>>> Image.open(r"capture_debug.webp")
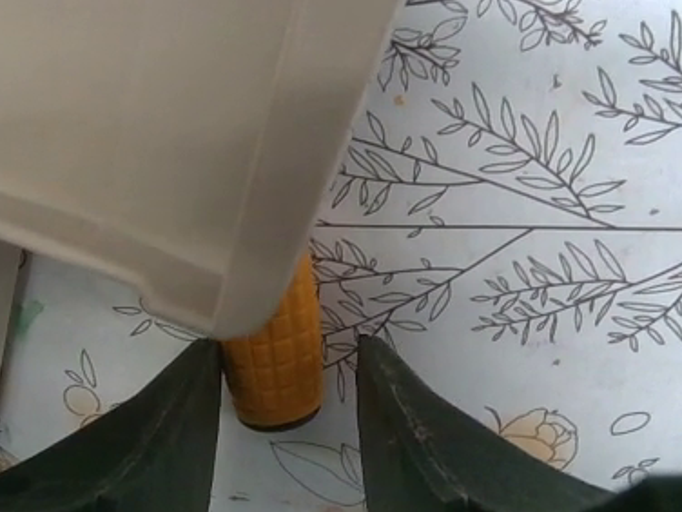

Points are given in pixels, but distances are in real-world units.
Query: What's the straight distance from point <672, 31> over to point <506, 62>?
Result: 2.9 centimetres.
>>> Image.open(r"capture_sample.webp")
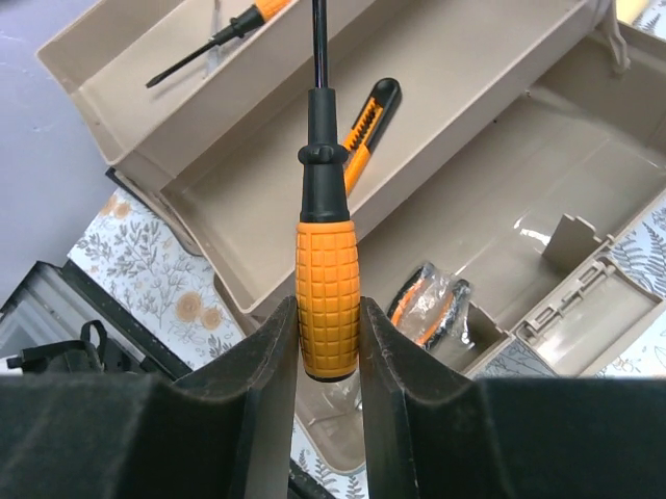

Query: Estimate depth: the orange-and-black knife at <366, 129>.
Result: 34.1 centimetres.
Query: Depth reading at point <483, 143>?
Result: 46.4 centimetres.
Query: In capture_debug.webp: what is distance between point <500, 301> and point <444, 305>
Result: 1.1 centimetres.
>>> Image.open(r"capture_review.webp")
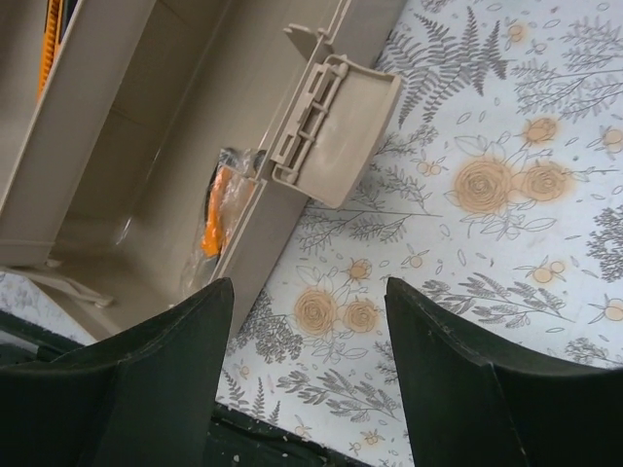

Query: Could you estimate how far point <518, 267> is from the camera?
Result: 27.7 centimetres.
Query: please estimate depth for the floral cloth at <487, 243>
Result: 28.7 centimetres.
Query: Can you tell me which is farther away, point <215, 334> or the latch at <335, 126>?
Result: The latch at <335, 126>.
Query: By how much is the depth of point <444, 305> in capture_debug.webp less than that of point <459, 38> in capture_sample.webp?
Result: 19.7 centimetres.
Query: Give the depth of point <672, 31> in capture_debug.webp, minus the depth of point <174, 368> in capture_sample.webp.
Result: -36.7 centimetres.
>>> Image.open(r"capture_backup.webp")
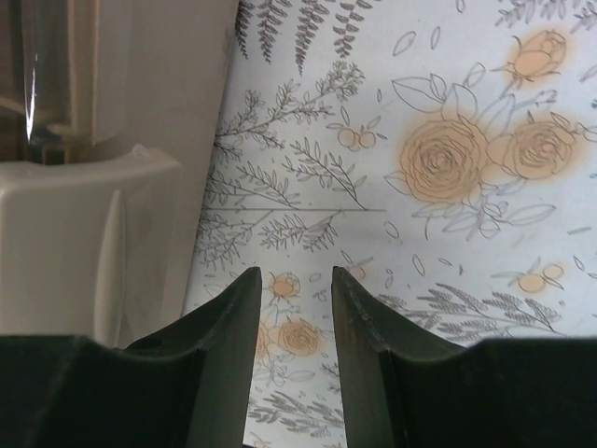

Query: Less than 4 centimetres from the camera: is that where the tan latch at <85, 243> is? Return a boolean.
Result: False
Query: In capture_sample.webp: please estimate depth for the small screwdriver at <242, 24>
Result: 33.0 centimetres.
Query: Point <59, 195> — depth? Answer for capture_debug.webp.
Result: 6.5 centimetres.
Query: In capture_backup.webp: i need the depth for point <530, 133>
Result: 16.3 centimetres.
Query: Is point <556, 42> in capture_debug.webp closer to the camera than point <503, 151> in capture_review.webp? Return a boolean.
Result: True
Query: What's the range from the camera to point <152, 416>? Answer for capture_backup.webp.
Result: 4.9 centimetres.
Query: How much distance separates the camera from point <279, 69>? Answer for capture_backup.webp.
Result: 18.6 centimetres.
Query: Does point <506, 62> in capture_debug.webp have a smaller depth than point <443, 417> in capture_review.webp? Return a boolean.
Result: False
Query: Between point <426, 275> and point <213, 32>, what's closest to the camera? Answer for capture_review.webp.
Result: Point <426, 275>.
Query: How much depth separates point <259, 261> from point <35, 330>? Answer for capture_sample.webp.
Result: 26.7 centimetres.
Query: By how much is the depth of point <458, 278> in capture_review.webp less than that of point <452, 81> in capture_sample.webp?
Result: 4.6 centimetres.
